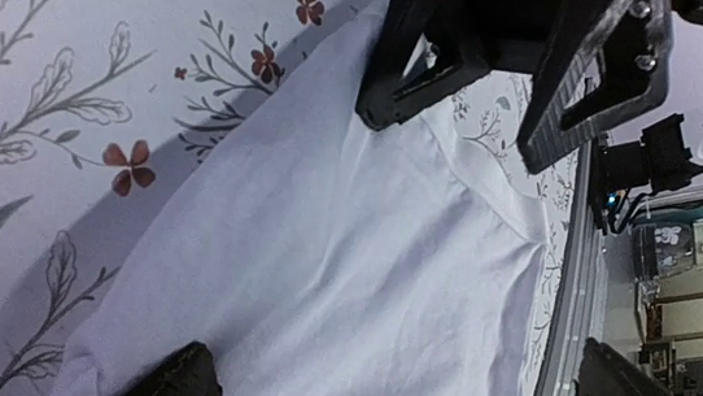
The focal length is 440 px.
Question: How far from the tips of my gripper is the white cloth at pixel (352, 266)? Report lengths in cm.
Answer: I estimate 5.8 cm.

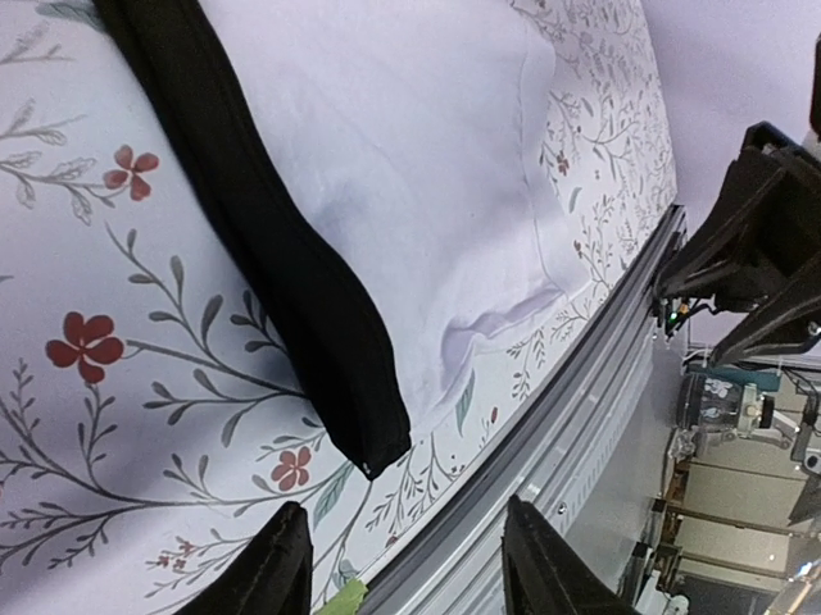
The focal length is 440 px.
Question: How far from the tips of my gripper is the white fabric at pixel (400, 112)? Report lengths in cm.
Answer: I estimate 14.3 cm.

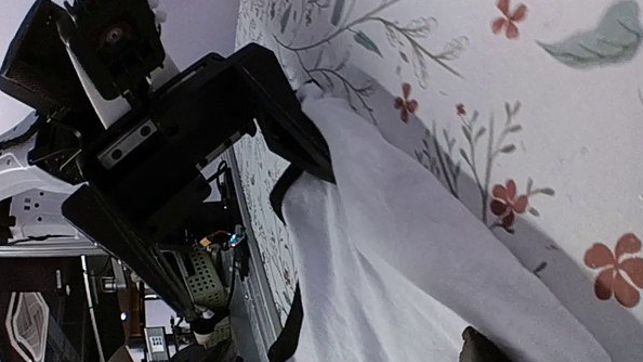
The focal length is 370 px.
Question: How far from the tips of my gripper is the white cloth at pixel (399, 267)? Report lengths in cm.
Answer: I estimate 3.5 cm.

